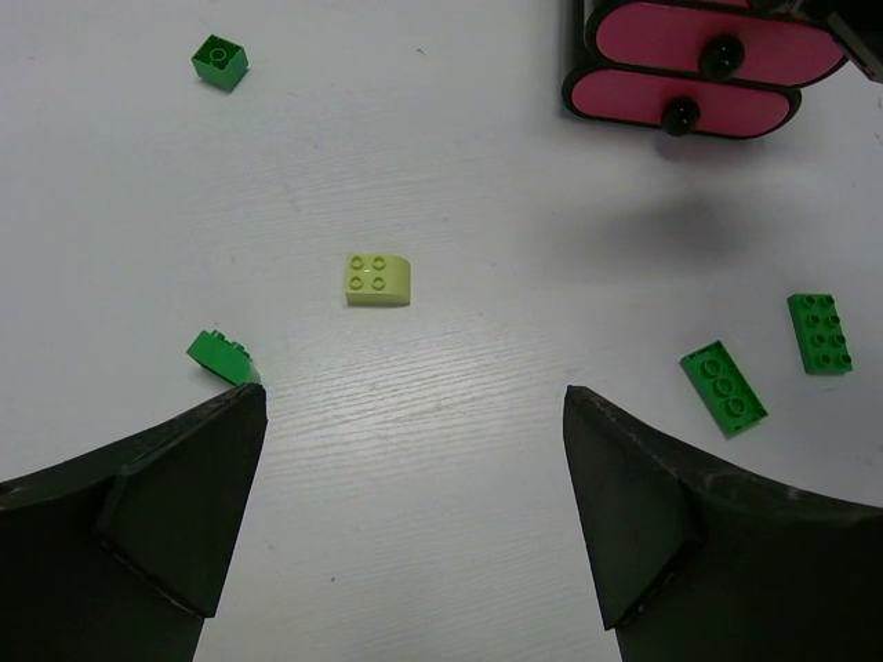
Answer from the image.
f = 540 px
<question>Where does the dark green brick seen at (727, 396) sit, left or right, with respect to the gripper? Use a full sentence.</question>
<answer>Measured against the claw, the dark green brick seen at (727, 396) lies right.</answer>
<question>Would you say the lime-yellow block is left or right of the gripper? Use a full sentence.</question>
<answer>To bring the tool in line with the lime-yellow block, nudge it left.</answer>
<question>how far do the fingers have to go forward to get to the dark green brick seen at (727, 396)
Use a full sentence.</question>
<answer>Looking down the gripper's axis, the fingertips are behind the dark green brick seen at (727, 396) by 136 millimetres.</answer>
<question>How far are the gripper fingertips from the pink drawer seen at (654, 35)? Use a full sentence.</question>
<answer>The pink drawer seen at (654, 35) lies roughly 383 millimetres from the fingertips.</answer>
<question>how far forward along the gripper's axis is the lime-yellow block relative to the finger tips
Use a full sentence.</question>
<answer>The approach depth from the fingertips to the lime-yellow block is about 199 millimetres.</answer>
